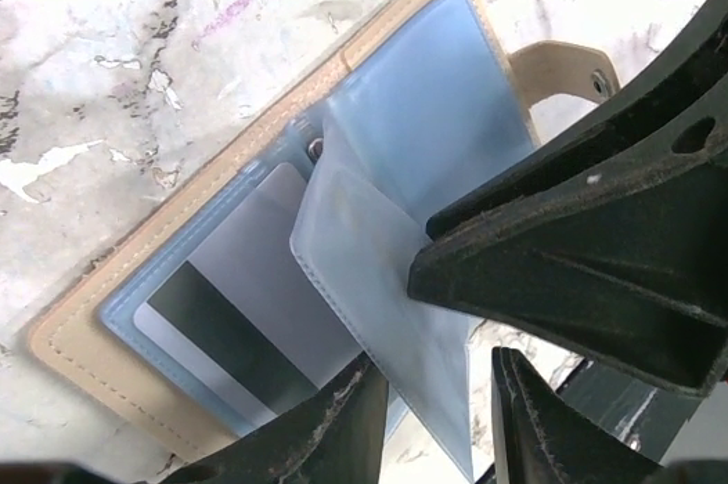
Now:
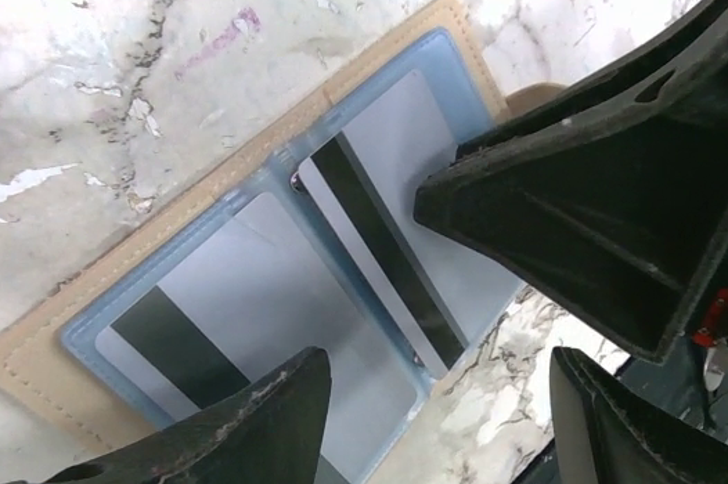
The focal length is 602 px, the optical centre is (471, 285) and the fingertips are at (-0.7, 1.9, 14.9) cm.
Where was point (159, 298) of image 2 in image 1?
[192, 274]
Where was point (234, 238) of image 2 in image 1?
[257, 211]
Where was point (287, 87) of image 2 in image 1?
[300, 54]
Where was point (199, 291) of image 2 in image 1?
[229, 265]
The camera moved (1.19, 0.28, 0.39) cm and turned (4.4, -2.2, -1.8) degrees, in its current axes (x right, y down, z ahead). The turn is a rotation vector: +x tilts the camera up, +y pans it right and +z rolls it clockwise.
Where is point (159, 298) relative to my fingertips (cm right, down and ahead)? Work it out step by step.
Match in image 1: (192, 274)
Lens distortion: small
With the camera's turn undone = (192, 274) rotated by (-4.4, 2.2, 1.8) degrees = (219, 312)
Parallax in x = 219 - 159 = 60 px
Pixels from centre = 219 - 471 = -252 px
Depth = (focal length · move right - pixels from centre · move ahead) / parallax = (602 · 1.19 - (-252) · 0.39) / 60 = (716.38 - (-98.28)) / 60 = 814.66 / 60 = 13.6 cm
Right of the camera = (x - centre x) · depth / focal length = (159 - 471) · 13.6 / 602 = -7.0 cm
Down from the camera = (y - centre y) · depth / focal length = (298 - 285) · 13.6 / 602 = 0.3 cm
Offset = (right, down, depth) - fingertips = (-7.0, 0.3, 13.6) - (-0.7, 1.9, 14.9) = (-6.3, -1.6, -1.3) cm
If I closed now, would that point be between the fingertips? no
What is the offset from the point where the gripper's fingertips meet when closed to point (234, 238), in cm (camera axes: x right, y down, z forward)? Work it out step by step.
Match in image 1: (257, 211)
Lens distortion: small
With the camera's turn undone = (257, 211) rotated by (-4.4, 2.2, 1.8) degrees = (286, 252)
Parallax in x = 286 - 234 = 52 px
Pixels from centre = 286 - 471 = -185 px
Depth = (focal length · move right - pixels from centre · move ahead) / parallax = (602 · 1.19 - (-185) · 0.39) / 52 = (716.38 - (-72.15)) / 52 = 788.53 / 52 = 15.2 cm
Right of the camera = (x - centre x) · depth / focal length = (234 - 471) · 15.2 / 602 = -6.0 cm
Down from the camera = (y - centre y) · depth / focal length = (238 - 285) · 15.2 / 602 = -1.2 cm
Offset = (right, down, depth) - fingertips = (-6.0, -1.2, 15.2) - (-0.7, 1.9, 14.9) = (-5.3, -3.1, 0.3) cm
If I closed now, would that point be between the fingertips? no
